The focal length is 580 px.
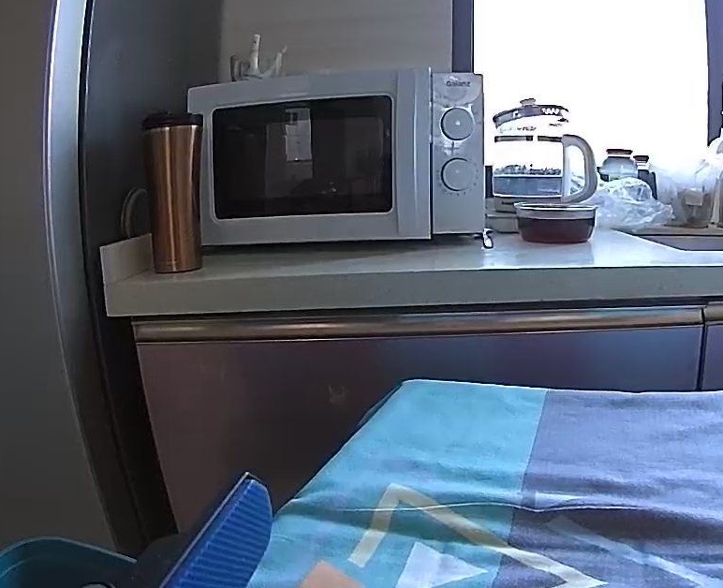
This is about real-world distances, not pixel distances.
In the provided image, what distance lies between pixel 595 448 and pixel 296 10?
1090mm

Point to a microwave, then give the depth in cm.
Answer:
(333, 159), 82.0 cm

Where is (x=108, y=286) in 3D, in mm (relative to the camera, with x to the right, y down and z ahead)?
(-321, -10, 674)

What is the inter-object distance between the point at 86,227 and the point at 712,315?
79.4 centimetres

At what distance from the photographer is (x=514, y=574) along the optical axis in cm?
25.6

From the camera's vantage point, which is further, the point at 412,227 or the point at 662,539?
the point at 412,227

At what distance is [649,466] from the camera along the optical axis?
1.105 feet

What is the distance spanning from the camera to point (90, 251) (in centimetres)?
66.9

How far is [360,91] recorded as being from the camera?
78.6 centimetres

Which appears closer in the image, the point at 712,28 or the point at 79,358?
the point at 79,358

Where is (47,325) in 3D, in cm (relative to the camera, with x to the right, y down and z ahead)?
(-36.8, 3.2, 59.6)

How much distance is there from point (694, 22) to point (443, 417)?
131.8cm

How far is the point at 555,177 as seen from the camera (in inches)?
40.69

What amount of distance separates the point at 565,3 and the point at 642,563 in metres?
1.326

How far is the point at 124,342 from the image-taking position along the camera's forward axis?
2.380ft

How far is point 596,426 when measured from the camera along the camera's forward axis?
0.406 m

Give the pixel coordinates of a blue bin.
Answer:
[1, 585]

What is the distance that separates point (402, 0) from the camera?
1.120 m

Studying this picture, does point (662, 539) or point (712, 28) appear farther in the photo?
point (712, 28)
